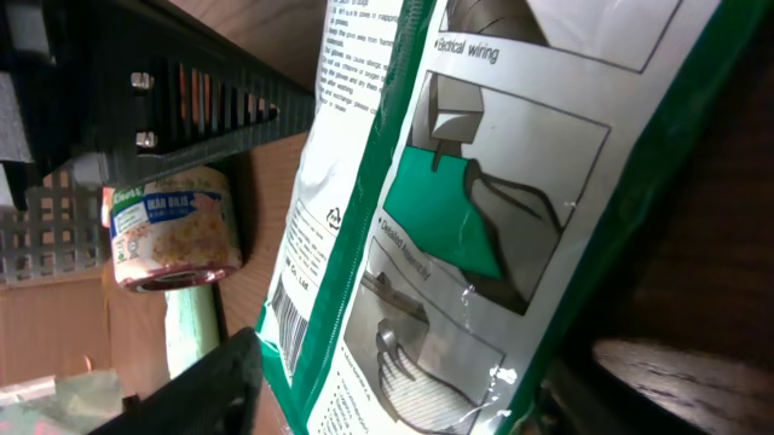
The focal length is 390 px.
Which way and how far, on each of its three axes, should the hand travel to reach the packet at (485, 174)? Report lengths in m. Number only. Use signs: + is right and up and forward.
[0.021, 0.045, 0.006]

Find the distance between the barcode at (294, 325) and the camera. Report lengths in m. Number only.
0.157

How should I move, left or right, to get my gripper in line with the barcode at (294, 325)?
left

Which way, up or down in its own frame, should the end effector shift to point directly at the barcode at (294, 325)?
down

